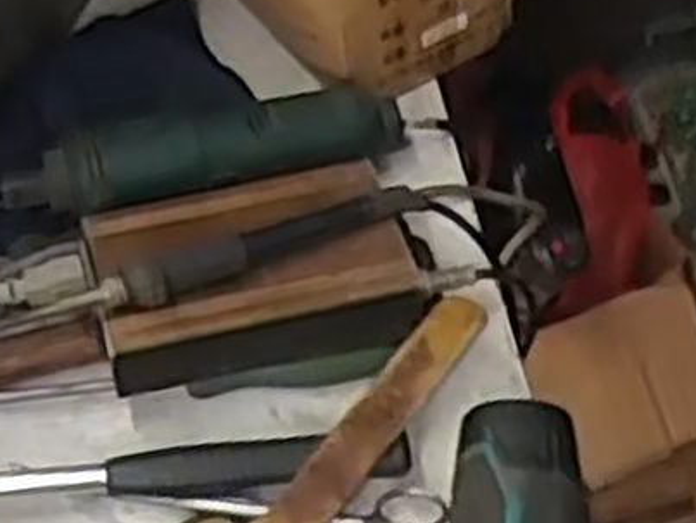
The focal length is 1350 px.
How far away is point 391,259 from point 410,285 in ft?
0.05

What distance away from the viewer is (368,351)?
63.5 cm

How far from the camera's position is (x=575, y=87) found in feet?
4.09

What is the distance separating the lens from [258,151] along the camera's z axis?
68.9 centimetres

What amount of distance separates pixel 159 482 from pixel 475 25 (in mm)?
322

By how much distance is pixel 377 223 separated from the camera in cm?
62.9

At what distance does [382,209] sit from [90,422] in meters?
0.17

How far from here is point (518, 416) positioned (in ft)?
1.92

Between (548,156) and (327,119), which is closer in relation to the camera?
(327,119)

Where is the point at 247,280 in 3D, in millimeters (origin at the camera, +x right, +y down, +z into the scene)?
(-45, 9, 606)

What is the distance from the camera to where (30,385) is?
0.63 m

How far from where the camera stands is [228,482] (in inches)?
23.34

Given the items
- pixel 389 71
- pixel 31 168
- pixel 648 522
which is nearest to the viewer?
pixel 31 168

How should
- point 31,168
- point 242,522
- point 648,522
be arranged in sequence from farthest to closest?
point 648,522, point 31,168, point 242,522

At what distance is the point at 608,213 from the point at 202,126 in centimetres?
55.9

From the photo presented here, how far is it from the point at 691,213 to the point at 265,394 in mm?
692

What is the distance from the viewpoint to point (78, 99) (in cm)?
70.3

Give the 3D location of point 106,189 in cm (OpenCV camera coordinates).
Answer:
(-12.0, -3.6, 66.6)

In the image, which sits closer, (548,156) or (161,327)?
(161,327)

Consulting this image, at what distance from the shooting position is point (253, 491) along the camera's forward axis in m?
0.59

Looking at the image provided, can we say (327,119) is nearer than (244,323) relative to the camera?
No

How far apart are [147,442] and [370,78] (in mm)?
245

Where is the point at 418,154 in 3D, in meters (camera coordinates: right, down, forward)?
(0.038, -0.058, 0.744)
